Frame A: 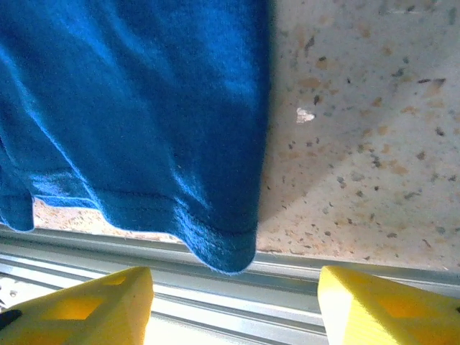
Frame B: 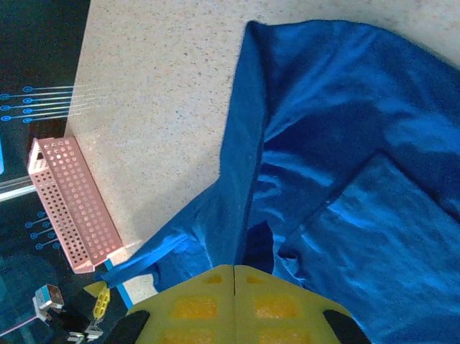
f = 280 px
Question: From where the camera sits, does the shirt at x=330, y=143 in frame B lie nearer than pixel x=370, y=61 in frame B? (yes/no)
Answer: no

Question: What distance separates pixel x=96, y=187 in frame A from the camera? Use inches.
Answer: 4.7 in

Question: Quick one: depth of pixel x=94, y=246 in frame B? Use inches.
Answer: 25.5 in

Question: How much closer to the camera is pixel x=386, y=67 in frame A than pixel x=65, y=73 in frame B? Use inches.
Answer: 19.5 in

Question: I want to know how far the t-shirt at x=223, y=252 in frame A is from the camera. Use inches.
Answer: 4.0 in

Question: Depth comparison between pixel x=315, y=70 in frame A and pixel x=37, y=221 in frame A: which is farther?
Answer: pixel x=37, y=221 in frame A

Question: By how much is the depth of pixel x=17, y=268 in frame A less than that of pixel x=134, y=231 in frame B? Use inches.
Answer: 13.3 in

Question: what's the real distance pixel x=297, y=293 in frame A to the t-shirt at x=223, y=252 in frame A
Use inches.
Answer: 2.1 in

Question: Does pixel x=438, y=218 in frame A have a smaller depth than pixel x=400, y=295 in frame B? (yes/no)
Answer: yes

